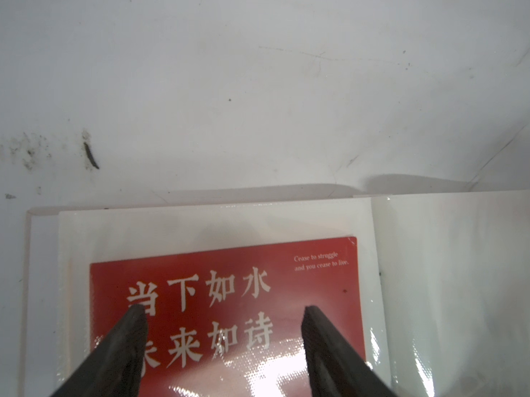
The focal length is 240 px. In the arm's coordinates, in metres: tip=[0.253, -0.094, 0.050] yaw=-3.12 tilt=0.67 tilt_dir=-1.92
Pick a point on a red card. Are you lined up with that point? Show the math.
Red card: pixel (326, 281)
Going straight down, the gripper lands at: (217, 301)
Offset right in the image ≈ 0.063 m
Offset up in the image ≈ 0.005 m
Image right, in the arm's axes = (cos(yaw), sin(yaw)) = (cos(-3.12), sin(-3.12)) = (-1.000, -0.022)
Image up, in the arm's axes = (-sin(yaw), cos(yaw)) = (0.022, -1.000)
Move = offset right × image right + offset up × image up = 0.063 × (-1.000, -0.022) + 0.005 × (0.022, -1.000) = (-0.063, -0.006) m
Target = tip + move = (0.253, -0.094) + (-0.063, -0.006) = (0.190, -0.100) m
Length of the move = √((-0.063)² + (-0.006)²) = 0.063 m
Lined up (within 0.02 m)? 0.063 ≥ 0.02, so no
